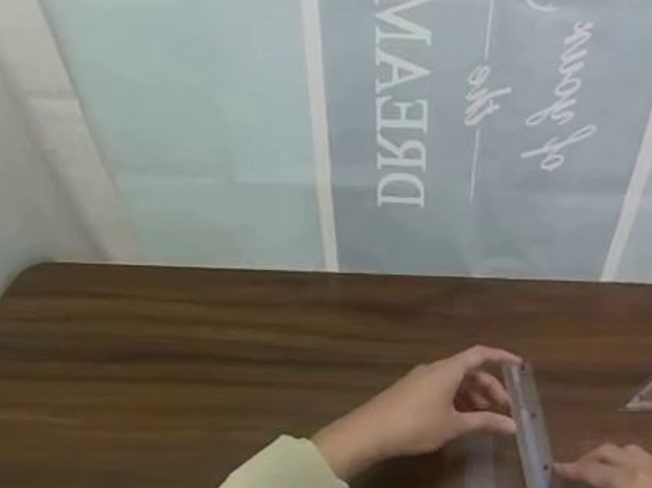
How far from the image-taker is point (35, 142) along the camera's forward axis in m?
0.726

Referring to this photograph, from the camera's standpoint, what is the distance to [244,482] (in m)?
0.494

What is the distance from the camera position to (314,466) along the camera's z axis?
500mm

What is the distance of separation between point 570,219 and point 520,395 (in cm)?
22.6

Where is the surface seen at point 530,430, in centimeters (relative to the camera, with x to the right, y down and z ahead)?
(16.8, 17.1, 58.4)

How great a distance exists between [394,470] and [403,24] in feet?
1.407

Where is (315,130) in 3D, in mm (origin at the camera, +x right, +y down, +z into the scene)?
(-9, -118, 682)

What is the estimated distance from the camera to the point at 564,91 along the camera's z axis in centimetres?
61.8

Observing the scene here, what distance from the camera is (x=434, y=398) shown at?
0.554 metres

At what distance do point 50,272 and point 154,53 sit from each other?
349 millimetres

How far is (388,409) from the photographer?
54.0cm

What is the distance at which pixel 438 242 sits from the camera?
0.766 metres

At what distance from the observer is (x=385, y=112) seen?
659mm

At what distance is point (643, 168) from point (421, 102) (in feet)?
0.753

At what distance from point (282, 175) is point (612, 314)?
0.388 meters

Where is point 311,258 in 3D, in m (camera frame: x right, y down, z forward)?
(-0.014, 0.017, 0.809)

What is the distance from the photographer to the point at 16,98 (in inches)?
27.12
